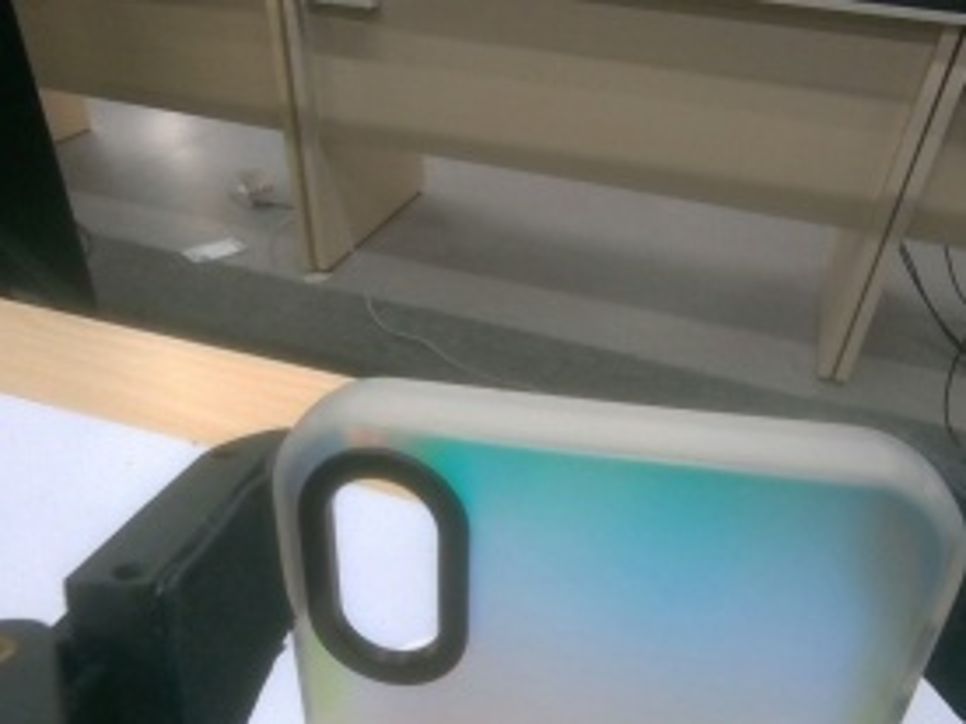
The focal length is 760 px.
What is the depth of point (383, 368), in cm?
152.9
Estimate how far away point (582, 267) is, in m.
1.904
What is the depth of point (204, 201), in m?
2.067
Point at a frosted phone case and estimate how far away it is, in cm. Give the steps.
Location: (701, 561)
Edges: (295, 610), (946, 610)
Size in pixels = 946 - 295 = 651 px
Physical size: about 6.9 cm
Depth = focal length * physical size / size in pixels = 760 * 6.9 / 651 = 8.1 cm
